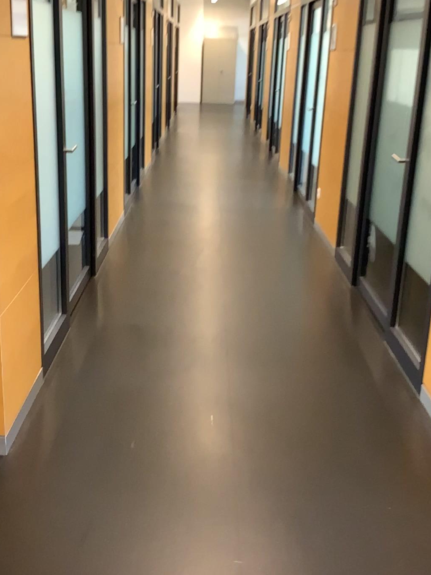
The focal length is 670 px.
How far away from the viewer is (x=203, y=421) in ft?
9.78

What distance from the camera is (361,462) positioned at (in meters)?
2.75

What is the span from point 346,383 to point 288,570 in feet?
4.36

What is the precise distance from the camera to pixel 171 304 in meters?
4.18

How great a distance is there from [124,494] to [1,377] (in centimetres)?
65

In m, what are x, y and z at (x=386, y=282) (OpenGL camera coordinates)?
(0.94, 0.03, -3.73)

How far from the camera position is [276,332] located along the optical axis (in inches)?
153

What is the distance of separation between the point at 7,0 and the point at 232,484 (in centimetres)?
195

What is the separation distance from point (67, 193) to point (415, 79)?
189cm

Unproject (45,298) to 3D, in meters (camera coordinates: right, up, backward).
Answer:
(-0.89, -0.06, -3.51)

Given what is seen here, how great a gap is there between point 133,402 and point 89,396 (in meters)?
0.21

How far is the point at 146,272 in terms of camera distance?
4.65 m

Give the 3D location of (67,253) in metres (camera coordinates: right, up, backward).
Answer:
(-0.84, 0.19, -3.79)

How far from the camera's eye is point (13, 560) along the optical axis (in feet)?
7.04

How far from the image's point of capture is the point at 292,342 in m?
3.78

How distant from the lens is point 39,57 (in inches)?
125

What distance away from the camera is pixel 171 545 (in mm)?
2248
